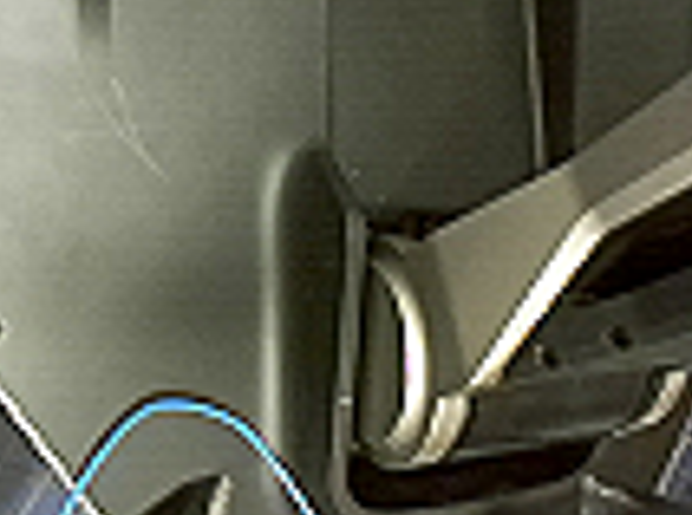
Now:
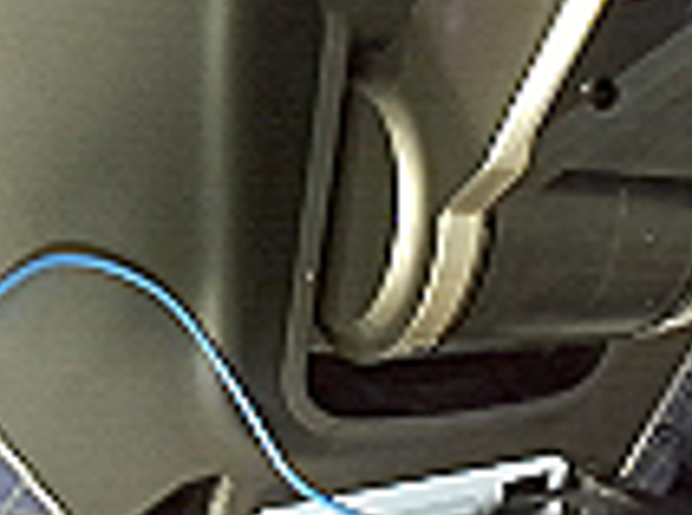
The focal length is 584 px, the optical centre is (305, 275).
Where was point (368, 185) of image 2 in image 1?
[386, 339]
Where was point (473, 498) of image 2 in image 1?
out of view
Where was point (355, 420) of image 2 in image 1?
[386, 512]
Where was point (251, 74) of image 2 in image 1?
[294, 255]
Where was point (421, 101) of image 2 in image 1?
[419, 283]
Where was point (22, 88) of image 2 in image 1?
[135, 282]
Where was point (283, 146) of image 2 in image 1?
[321, 308]
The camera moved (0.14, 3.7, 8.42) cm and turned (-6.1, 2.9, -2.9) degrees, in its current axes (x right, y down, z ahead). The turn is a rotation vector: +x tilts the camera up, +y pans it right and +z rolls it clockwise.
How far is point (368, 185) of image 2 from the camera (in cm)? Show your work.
Same point in image 1: (386, 339)
Lens distortion: small
Corrected for the turn = (386, 339) rotated by (6.1, -2.9, 2.9) degrees = (354, 280)
Parallax in y = 280 − 185 = 95 px
Pixels from centre = 280 − 275 = 5 px
Depth = (focal length × move down − pixels from centre × move ahead) / parallax = (584 × 3.7 − 5 × 8.42) / 95 = (2160.8 − 42.1) / 95 = 2118.7 / 95 = 22.3 cm
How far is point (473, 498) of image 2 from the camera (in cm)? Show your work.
Same point in image 1: out of view, so can't triangulate
Depth by eye ≈ 35.3 cm
